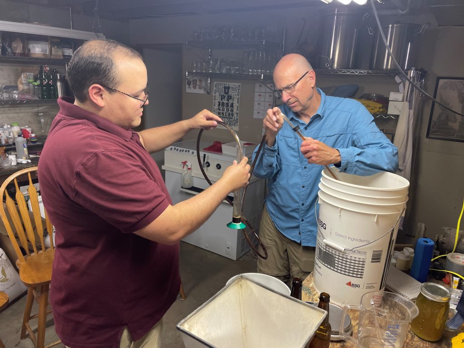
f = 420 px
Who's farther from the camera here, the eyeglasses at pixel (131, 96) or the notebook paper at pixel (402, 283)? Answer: The notebook paper is further away.
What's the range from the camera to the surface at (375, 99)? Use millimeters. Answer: About 2741 mm.
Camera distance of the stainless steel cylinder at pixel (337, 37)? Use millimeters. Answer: The camera is 2569 mm from the stainless steel cylinder at pixel (337, 37).
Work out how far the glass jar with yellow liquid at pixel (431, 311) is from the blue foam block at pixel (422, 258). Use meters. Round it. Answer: Looks like 0.30 m.
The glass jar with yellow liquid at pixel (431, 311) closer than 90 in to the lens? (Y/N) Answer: Y
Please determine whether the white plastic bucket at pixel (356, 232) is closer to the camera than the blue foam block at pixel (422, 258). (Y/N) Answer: Y
